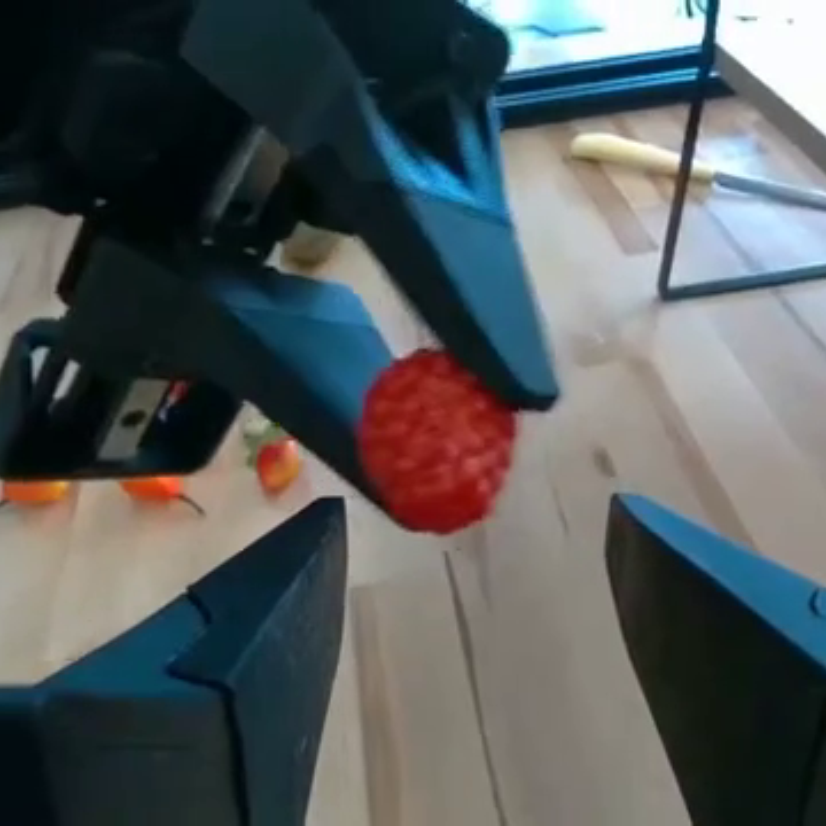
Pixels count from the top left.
| sideways move to the berry | left: 0.9 cm |
| the berry vertical offset from gripper line, end-effector frame | up: 1.9 cm |
